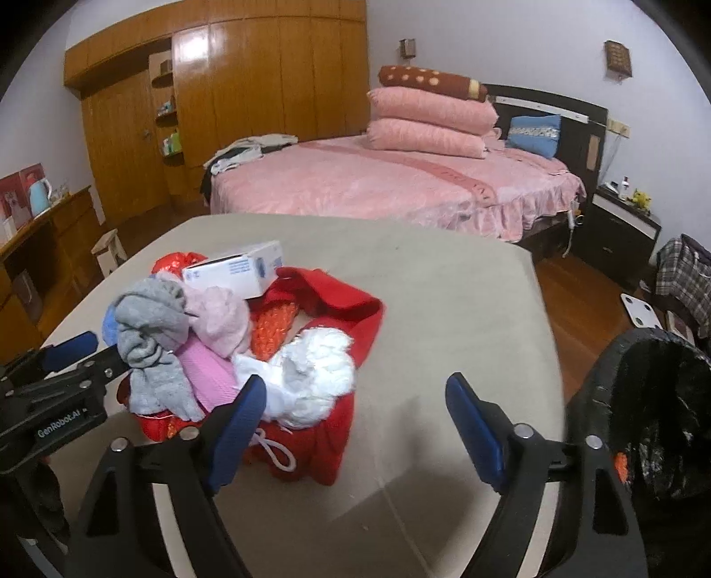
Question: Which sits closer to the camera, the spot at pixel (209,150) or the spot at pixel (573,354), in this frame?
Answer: The spot at pixel (573,354).

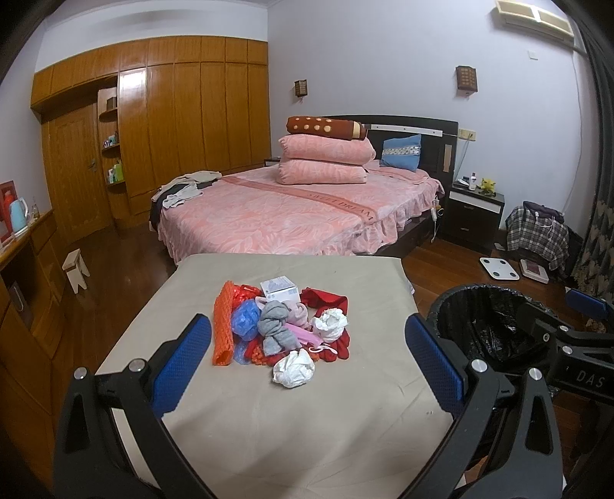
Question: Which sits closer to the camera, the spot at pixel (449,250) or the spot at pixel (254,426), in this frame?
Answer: The spot at pixel (254,426).

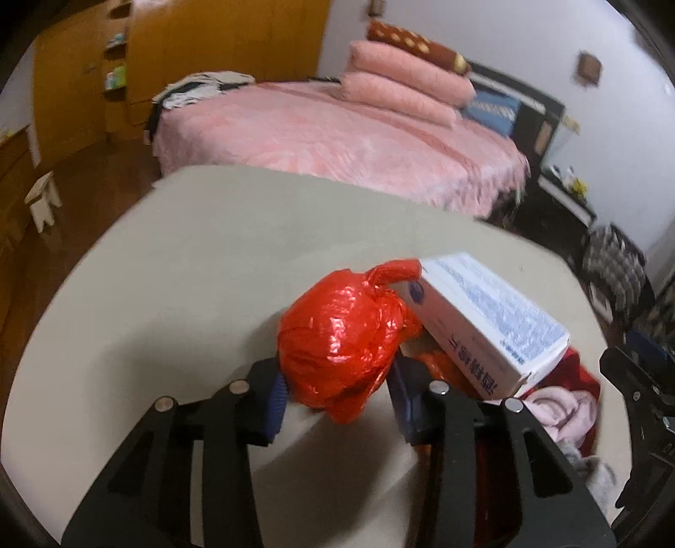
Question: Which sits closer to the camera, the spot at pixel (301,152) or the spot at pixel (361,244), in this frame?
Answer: The spot at pixel (361,244).

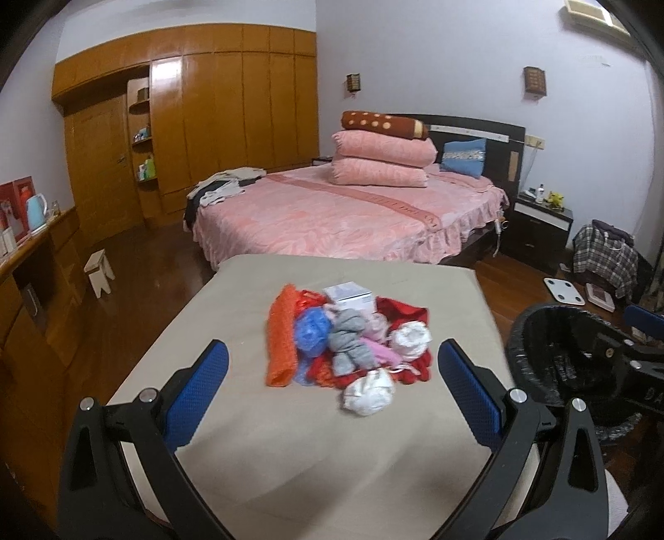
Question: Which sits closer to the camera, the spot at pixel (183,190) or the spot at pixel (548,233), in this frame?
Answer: The spot at pixel (548,233).

